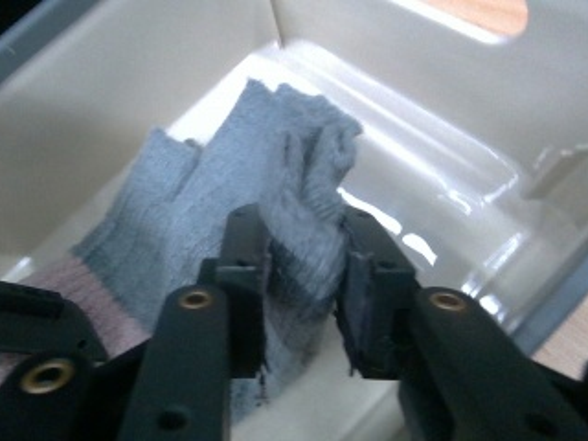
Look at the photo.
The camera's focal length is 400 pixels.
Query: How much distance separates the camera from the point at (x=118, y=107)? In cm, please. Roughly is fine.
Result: 20 centimetres
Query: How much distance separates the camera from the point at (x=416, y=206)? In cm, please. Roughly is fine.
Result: 18 centimetres
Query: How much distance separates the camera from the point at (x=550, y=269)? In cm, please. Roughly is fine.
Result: 16 centimetres
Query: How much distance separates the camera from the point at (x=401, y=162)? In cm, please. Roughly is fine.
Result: 19 centimetres
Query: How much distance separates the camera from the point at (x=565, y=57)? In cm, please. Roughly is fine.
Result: 13 centimetres
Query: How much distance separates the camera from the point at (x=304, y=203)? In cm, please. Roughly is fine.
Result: 10 centimetres
